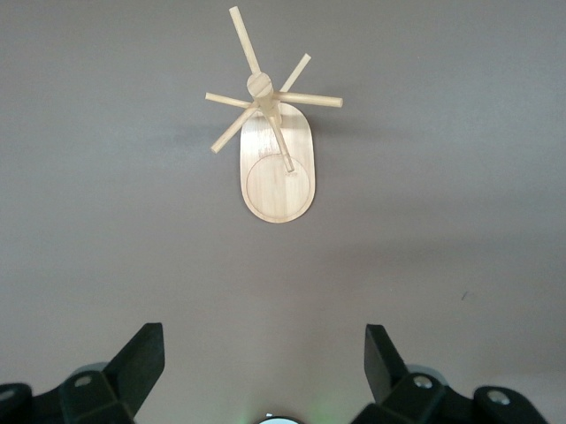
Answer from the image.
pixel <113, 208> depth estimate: 65.7 centimeters
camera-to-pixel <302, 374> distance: 70.1 centimeters
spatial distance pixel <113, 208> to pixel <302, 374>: 50.2 centimeters
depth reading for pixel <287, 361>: 69.7 centimeters
